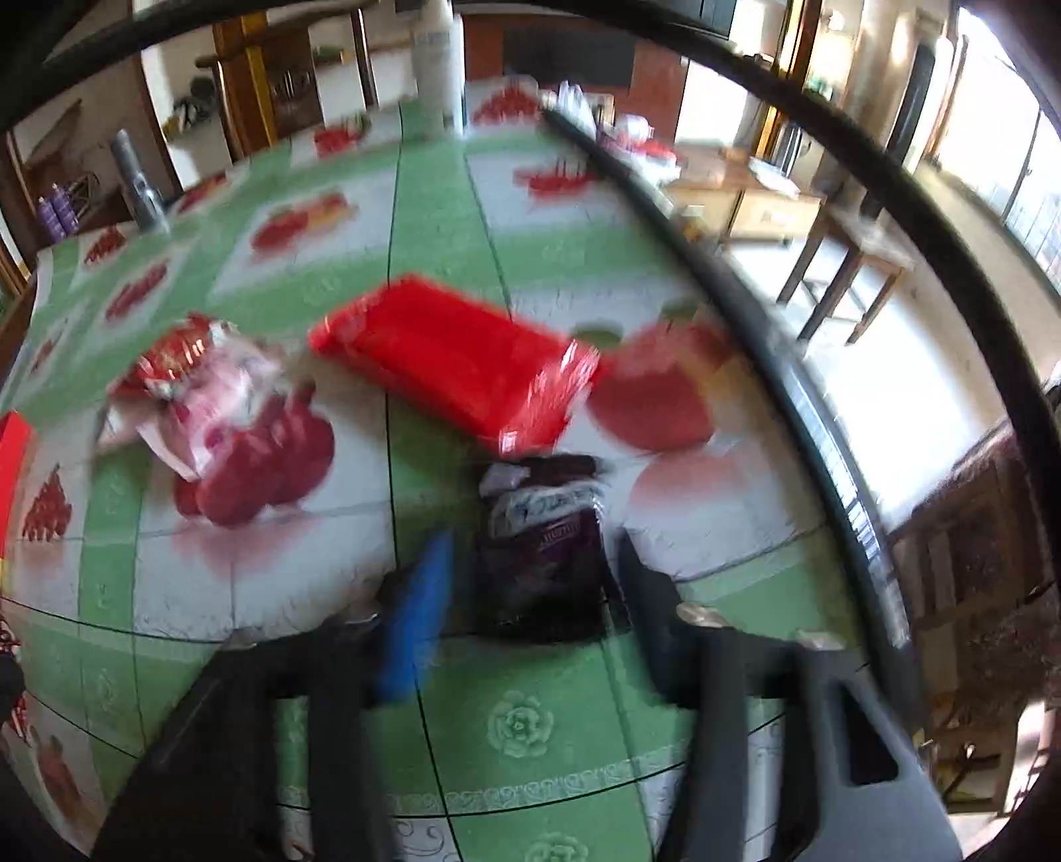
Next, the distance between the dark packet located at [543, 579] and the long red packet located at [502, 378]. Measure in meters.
Estimated: 0.072 meters.
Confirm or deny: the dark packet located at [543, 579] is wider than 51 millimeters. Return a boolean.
false
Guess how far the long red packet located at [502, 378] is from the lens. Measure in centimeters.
Looks like 14.4 centimeters.
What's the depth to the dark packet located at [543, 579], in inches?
It's about 4.1 inches away.
